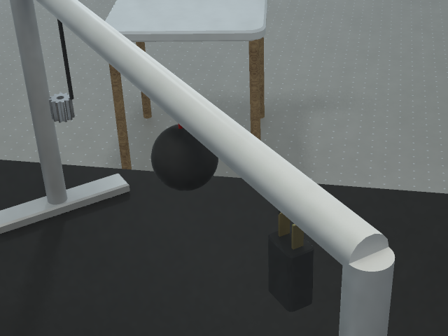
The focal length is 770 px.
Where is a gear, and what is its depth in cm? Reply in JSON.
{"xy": [61, 107], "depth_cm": 67.4}
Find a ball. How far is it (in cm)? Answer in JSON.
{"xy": [182, 159], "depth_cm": 46.6}
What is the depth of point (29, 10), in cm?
72.9
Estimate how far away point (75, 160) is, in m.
2.36
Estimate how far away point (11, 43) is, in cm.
320.1
